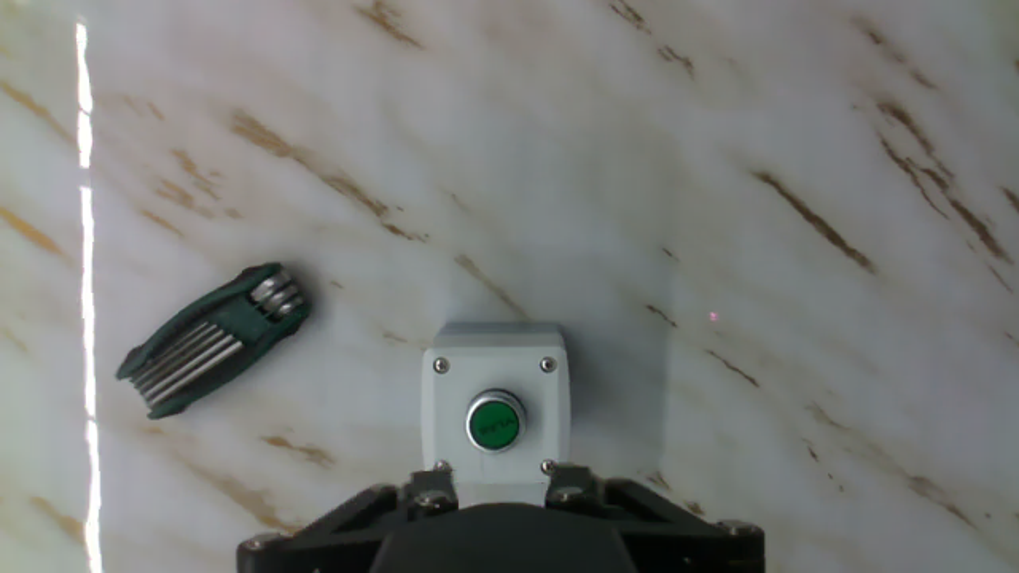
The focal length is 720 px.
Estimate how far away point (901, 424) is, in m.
0.411
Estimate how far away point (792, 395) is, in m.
0.410
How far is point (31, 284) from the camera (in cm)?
41.0
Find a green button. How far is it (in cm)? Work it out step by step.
Location: (494, 424)
Opposite edges: (468, 425), (519, 425)
Size in pixels = 519 − 468 = 51 px
Physical size ≈ 2.4 cm
Depth = focal length × physical size ÷ size in pixels = 720 × 2.4 ÷ 51 = 33.9 cm
